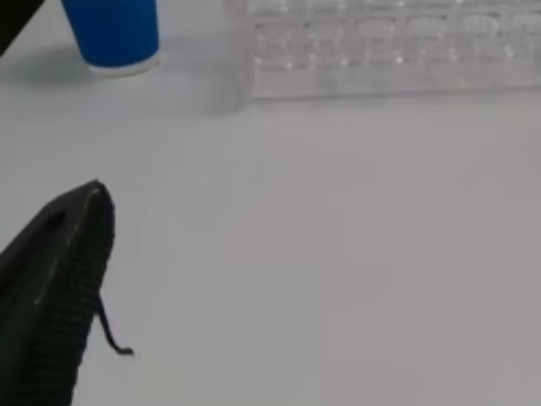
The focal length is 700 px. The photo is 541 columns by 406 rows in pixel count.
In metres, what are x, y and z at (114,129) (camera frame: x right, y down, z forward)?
(-0.104, -0.049, 0.479)

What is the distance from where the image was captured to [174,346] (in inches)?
12.80

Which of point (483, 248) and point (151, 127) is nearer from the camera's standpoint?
point (483, 248)

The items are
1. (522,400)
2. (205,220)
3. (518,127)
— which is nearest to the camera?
(522,400)

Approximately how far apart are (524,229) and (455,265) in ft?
0.158

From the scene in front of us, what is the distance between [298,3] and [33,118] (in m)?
0.199

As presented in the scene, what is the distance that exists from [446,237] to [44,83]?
1.088 feet

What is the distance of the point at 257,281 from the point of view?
1.157 feet

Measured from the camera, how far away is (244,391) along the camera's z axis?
0.301m

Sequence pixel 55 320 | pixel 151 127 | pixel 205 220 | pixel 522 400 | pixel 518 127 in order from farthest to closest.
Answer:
pixel 151 127 > pixel 518 127 > pixel 205 220 > pixel 522 400 > pixel 55 320

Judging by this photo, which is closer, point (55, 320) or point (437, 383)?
point (55, 320)

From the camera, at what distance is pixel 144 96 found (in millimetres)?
509

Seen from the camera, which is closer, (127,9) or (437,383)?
(437,383)

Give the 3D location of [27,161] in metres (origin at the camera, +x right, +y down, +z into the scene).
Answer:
(-0.153, -0.026, 0.456)

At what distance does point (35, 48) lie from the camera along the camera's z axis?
0.586 metres

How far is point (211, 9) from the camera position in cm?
62.8

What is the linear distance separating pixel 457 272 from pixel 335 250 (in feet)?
0.208

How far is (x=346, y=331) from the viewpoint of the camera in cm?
32.3

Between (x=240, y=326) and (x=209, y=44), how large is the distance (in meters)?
0.304

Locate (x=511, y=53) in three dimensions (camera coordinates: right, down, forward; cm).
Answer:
(16.2, -10.0, 46.4)

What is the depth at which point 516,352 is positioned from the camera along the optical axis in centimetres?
30.3

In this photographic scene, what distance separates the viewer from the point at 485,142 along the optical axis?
1.417ft

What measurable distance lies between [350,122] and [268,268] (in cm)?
14.3
